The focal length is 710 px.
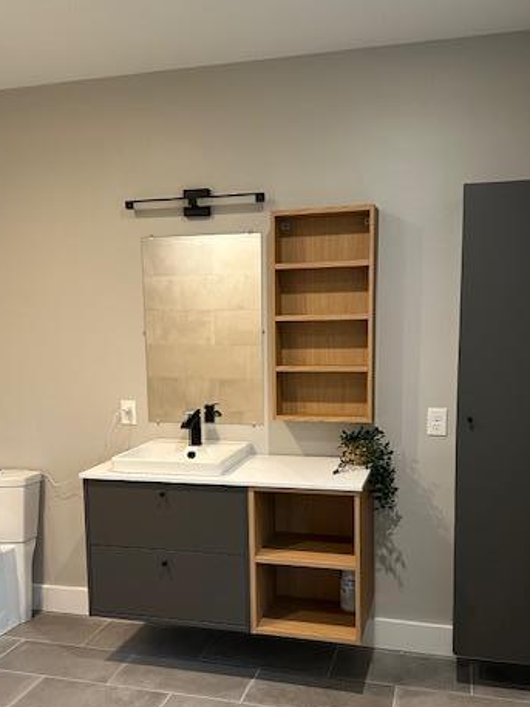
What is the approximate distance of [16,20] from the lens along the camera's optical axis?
287 centimetres

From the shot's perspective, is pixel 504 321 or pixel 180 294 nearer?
pixel 504 321

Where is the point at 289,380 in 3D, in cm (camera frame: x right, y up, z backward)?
(12, -13, -339)

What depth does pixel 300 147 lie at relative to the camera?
10.9 ft

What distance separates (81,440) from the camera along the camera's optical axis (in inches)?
146

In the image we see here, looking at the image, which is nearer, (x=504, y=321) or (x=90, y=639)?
(x=504, y=321)

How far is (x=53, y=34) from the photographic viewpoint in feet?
9.92

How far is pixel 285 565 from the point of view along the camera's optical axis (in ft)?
10.7

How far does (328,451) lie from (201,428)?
0.62 meters

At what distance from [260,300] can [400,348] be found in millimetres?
694

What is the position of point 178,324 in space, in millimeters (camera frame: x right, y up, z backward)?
(-427, 138, -3527)

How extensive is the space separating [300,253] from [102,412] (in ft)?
4.27

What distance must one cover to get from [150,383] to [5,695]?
5.08ft

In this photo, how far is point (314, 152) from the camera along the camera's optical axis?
332 centimetres

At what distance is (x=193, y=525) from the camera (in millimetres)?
2992

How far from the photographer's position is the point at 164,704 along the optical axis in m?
2.82

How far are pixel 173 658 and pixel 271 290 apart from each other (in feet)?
5.82

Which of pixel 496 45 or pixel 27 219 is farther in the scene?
pixel 27 219

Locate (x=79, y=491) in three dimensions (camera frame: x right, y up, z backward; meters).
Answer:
(-0.99, -0.74, -3.74)

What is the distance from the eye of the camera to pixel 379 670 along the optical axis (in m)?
3.10

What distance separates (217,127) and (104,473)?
5.54 feet
